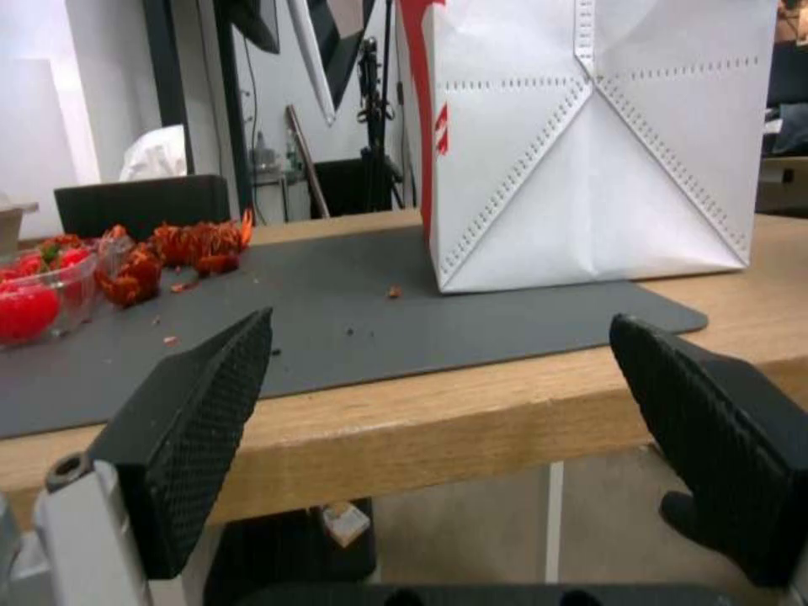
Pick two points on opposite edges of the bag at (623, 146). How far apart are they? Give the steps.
Physical size ≈ 19.8 cm
Edge pixels: (432, 146), (761, 146)
Size in the image = 761 − 432 = 329 px
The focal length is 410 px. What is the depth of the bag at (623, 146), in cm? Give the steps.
Distance = focal length × physical size ÷ size in the image = 410 × 19.8 ÷ 329 = 24.7 cm
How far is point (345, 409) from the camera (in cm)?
16.2
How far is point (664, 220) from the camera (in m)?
0.26
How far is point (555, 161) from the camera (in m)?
0.25
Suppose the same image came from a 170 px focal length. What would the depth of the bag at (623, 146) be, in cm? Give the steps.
Distance = focal length × physical size ÷ size in the image = 170 × 19.8 ÷ 329 = 10.2 cm
